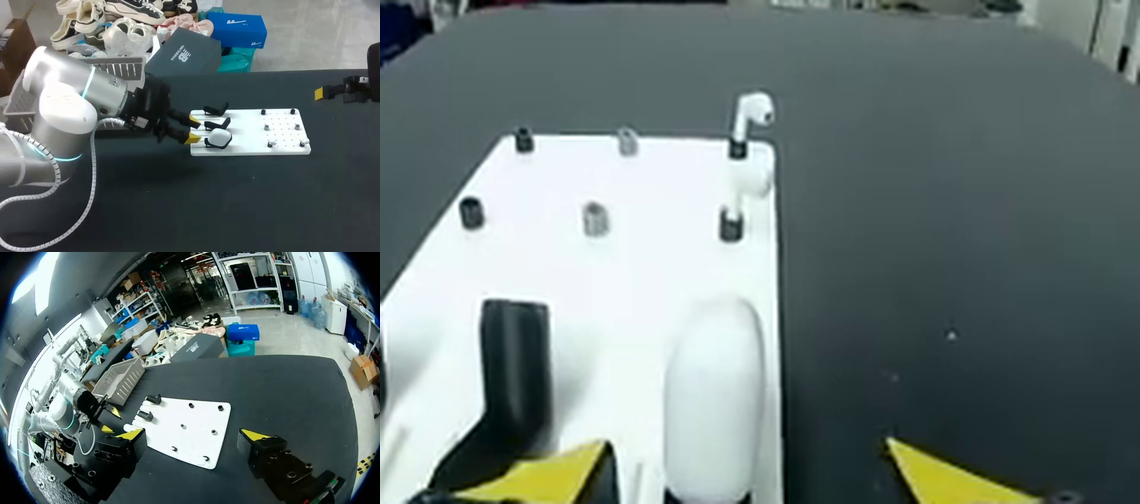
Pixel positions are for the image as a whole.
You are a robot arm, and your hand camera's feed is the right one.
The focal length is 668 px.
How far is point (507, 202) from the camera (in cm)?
31.3
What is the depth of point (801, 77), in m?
0.511
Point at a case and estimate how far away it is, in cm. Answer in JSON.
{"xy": [712, 398], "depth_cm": 14.2}
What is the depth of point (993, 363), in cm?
23.9
